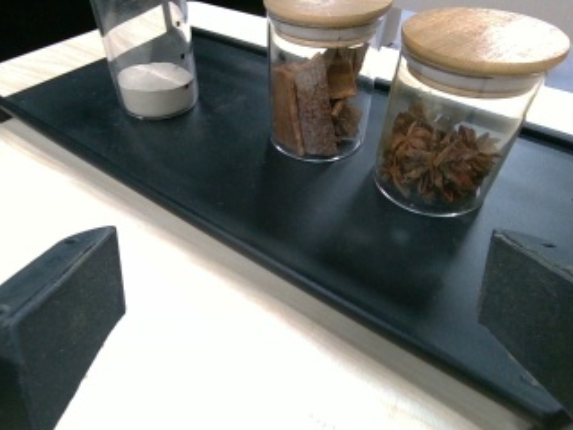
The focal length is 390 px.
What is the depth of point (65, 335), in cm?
6.1
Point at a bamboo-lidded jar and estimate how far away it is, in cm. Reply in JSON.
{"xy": [480, 54], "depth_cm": 15.5}
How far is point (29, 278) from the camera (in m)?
0.061
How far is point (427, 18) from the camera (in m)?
0.182
